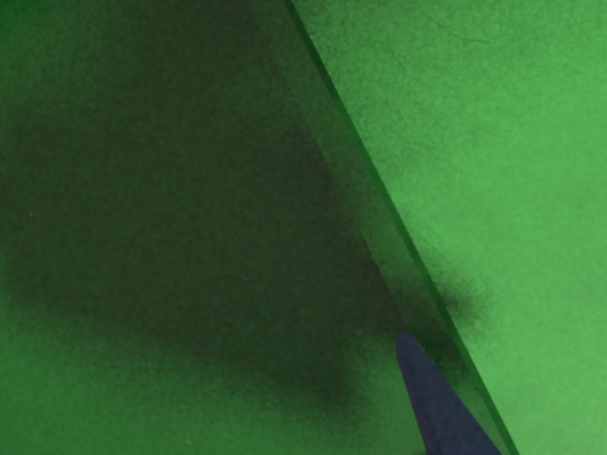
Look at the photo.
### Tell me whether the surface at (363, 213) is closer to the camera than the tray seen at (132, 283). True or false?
true

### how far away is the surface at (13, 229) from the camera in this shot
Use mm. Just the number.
196

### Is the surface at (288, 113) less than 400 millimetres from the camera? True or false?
true

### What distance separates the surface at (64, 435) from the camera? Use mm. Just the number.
186

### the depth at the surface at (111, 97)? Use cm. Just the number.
18.8

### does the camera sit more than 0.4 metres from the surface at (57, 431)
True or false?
false

